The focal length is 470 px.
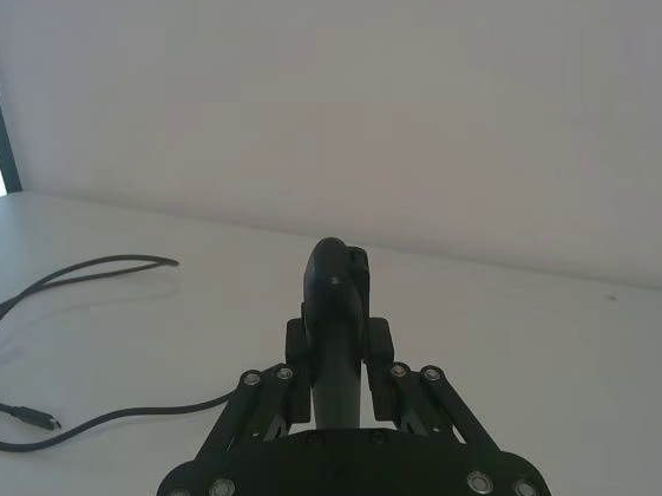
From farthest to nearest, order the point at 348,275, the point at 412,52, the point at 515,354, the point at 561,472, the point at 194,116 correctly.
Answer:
the point at 194,116 → the point at 412,52 → the point at 515,354 → the point at 561,472 → the point at 348,275

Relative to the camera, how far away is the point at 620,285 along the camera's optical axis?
0.536 metres

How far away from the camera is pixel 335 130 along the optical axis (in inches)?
22.73

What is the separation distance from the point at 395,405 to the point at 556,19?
46.4 cm

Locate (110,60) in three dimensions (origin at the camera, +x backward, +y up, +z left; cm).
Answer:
(-62.2, 25.9, 30.5)

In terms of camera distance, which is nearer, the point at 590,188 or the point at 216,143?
the point at 590,188

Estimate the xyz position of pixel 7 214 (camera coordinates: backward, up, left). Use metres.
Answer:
(-0.634, 0.047, 0.456)

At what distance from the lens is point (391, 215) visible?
0.609 m

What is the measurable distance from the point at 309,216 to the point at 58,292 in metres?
0.320

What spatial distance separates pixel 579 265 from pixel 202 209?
517 mm

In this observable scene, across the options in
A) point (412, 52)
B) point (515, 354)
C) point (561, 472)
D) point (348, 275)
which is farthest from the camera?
point (412, 52)

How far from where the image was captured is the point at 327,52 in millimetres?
536

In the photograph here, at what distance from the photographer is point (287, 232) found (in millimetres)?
665

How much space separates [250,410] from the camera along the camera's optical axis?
0.445 ft

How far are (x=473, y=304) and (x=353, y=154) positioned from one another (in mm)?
235

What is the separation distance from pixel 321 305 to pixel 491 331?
0.346m

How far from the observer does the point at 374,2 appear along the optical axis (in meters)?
0.497

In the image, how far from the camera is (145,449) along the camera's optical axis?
1.043 feet

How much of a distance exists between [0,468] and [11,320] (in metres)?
0.181

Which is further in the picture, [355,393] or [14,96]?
[14,96]

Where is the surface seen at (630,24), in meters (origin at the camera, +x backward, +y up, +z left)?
(-0.444, 0.216, -0.288)

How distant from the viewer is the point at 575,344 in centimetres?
44.1

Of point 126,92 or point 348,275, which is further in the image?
point 126,92
